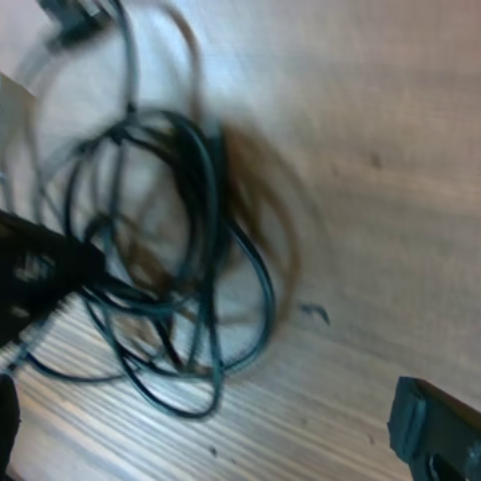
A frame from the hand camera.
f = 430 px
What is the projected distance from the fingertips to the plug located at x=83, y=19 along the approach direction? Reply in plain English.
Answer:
Along the tool axis, the plug located at x=83, y=19 sits beyond the tool tip by 23.6 centimeters.
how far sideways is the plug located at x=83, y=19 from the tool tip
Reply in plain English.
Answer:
To be in line with the plug located at x=83, y=19, the fingertips should slide 8.3 centimeters left.
